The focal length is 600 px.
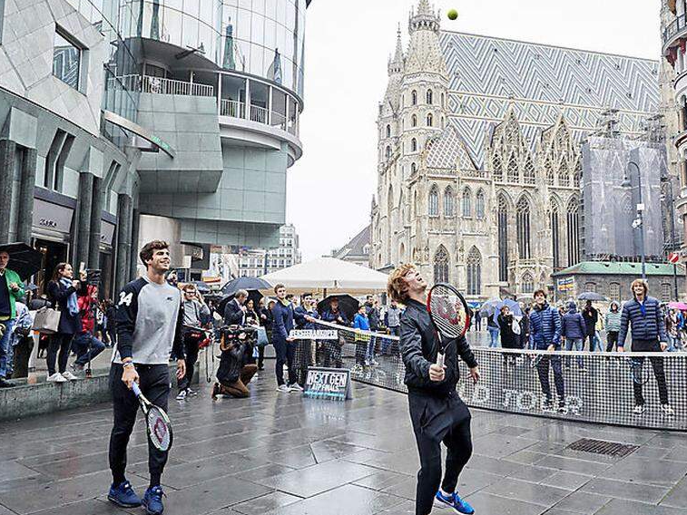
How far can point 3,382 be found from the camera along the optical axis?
336 inches

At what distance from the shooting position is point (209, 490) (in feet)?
17.3

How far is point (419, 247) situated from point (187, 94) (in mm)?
39802

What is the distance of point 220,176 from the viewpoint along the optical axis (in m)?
30.8

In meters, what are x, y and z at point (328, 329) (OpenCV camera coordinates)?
(-0.27, 1.43, 12.05)

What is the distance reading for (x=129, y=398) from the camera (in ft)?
15.7

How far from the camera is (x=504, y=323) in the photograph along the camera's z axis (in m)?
13.0

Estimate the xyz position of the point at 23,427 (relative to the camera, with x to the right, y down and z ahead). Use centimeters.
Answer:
(-392, 210, 794)

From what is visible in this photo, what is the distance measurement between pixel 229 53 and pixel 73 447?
94.5ft

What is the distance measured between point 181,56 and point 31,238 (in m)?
17.5

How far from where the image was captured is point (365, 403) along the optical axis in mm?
9774

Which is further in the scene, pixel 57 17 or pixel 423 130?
pixel 423 130

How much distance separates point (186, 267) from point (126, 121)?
1637cm

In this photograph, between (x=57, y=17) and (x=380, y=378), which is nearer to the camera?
(x=380, y=378)

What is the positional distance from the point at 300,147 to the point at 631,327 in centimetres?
2988

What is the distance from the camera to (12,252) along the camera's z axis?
27.8ft

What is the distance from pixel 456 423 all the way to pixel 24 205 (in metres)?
14.8

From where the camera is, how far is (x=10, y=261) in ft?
28.9

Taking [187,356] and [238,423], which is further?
[187,356]

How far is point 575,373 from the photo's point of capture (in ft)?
31.4

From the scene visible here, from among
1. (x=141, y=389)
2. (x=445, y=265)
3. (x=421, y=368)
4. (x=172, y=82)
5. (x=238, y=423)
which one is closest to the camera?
(x=421, y=368)

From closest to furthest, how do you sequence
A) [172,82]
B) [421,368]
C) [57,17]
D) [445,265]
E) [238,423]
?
[421,368] < [238,423] < [57,17] < [172,82] < [445,265]

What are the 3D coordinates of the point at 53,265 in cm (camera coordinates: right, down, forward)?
(-839, 20, 1849)
